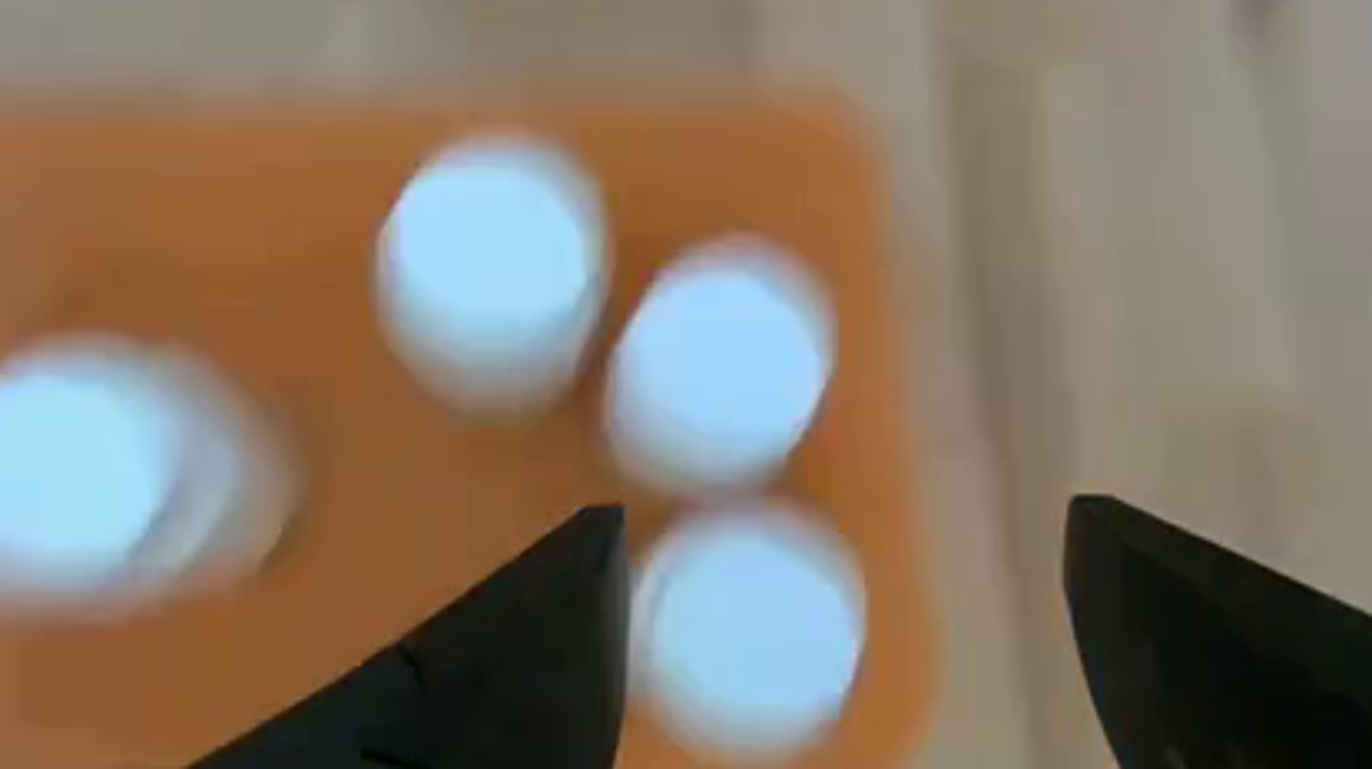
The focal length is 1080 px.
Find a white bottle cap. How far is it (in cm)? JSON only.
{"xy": [492, 236], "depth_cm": 17.5}
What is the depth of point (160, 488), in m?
0.167
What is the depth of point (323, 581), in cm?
22.7
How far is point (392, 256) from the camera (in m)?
0.173
